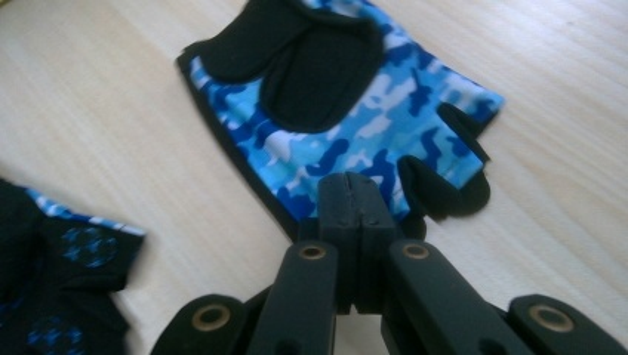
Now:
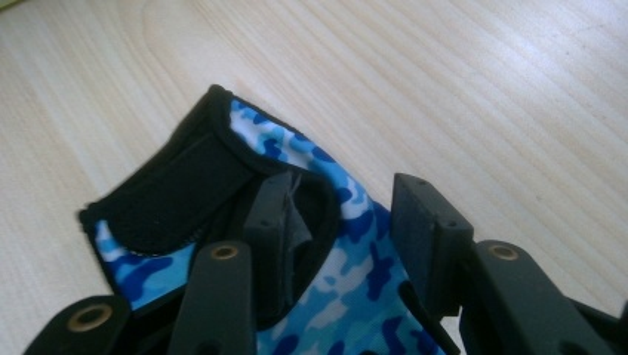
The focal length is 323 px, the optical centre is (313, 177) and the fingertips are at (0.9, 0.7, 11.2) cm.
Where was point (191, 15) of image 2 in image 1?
out of view
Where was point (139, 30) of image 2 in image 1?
out of view
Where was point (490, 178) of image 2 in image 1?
[522, 14]
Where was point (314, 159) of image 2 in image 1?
[361, 5]
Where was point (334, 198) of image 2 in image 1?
[378, 32]
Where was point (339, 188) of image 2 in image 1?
[382, 24]
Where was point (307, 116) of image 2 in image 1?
out of view
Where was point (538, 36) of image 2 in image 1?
out of view
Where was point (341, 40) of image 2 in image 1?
out of view
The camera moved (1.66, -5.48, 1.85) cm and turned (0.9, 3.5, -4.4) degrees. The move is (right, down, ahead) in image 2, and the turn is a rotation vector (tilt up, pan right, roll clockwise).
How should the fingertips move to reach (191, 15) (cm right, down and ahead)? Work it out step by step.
In image 1: out of view, so can't triangulate
Estimated depth ≈ 15.5 cm
Right of the camera = (x - centre x) · depth / focal length = (191 - 313) · 15.5 / 323 = -5.9 cm
Down from the camera = (y - centre y) · depth / focal length = (15 - 177) · 15.5 / 323 = -7.8 cm
From the fingertips = (right, down, depth) - fingertips = (-5.9, -7.8, 15.5) - (0.9, 0.7, 11.2) = (-6.8, -8.5, 4.3) cm
Between the fingers? no
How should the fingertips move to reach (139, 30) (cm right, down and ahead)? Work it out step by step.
In image 1: out of view, so can't triangulate
Estimated depth ≈ 15.1 cm
Right of the camera = (x - centre x) · depth / focal length = (139 - 313) · 15.1 / 323 = -8.1 cm
Down from the camera = (y - centre y) · depth / focal length = (30 - 177) · 15.1 / 323 = -6.9 cm
From the fingertips = (right, down, depth) - fingertips = (-8.1, -6.9, 15.1) - (0.9, 0.7, 11.2) = (-9.0, -7.6, 3.9) cm
Between the fingers? no
